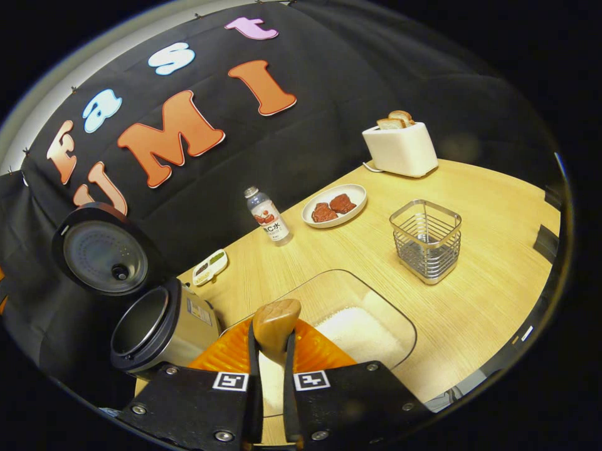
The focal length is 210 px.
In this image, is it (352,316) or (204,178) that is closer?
(352,316)

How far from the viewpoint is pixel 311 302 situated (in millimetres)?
325

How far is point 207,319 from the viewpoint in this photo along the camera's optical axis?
287mm

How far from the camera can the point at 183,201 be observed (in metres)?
0.634

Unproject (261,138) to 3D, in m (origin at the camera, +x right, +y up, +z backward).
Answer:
(-0.126, 0.344, -0.627)

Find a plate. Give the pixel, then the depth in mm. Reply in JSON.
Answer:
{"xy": [335, 205], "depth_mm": 548}

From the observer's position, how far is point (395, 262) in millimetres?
306

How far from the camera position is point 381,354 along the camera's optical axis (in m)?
0.190

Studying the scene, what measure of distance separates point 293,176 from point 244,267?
402 millimetres

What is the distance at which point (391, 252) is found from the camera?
1.084 feet

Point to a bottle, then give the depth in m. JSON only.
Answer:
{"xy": [267, 214], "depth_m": 0.500}

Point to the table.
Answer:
[486,250]

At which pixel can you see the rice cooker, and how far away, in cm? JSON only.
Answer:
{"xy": [160, 329], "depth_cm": 19.9}

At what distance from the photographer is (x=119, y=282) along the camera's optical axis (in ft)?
0.945

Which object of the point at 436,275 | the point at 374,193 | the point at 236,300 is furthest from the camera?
the point at 374,193

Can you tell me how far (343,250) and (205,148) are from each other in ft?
1.878

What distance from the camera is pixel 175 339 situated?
0.623 feet

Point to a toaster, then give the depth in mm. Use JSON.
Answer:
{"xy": [400, 147], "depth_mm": 427}

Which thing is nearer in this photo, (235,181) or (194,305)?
(194,305)

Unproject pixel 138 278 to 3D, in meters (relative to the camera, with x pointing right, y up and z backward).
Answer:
(-0.344, -0.130, -0.311)

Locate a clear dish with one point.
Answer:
(380, 316)

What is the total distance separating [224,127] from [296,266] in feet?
1.840

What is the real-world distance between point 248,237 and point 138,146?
0.587 m
